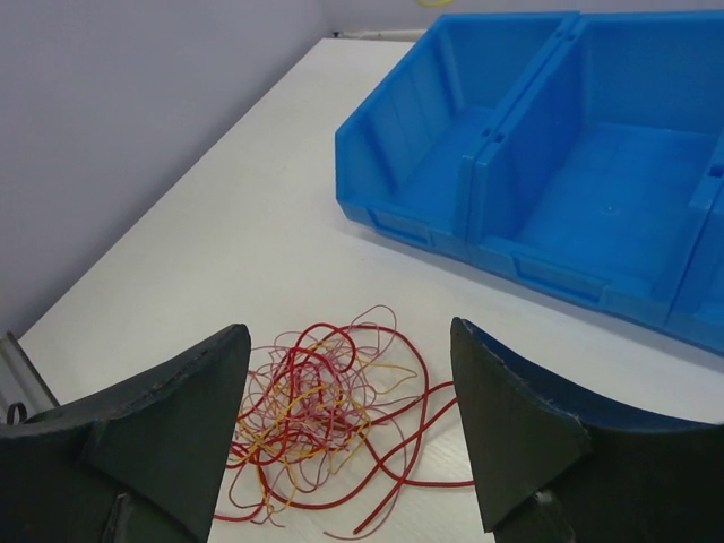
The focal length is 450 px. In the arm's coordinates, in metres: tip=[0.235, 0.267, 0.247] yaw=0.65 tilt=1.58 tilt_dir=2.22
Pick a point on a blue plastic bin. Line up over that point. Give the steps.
Blue plastic bin: at (596, 180)
Going straight down, the gripper lands at: (471, 500)
Error right in the picture ≈ 0.166 m
Error up in the picture ≈ 0.263 m
Picture right, in the arm's axes = (cos(yaw), sin(yaw)) = (cos(0.65), sin(0.65)) = (0.796, 0.605)
Picture up, in the arm's axes = (-sin(yaw), cos(yaw)) = (-0.605, 0.796)
Move = error right * picture right + error up * picture up = 0.166 * (0.796, 0.605) + 0.263 * (-0.605, 0.796) = (-0.027, 0.310) m
Target = tip + move = (0.235, 0.267) + (-0.027, 0.310) = (0.208, 0.577) m
Length of the move = sqrt((-0.027)^2 + 0.310^2) = 0.311 m
Lined up already (within 0.02 m)? 0.311 >= 0.02, so no
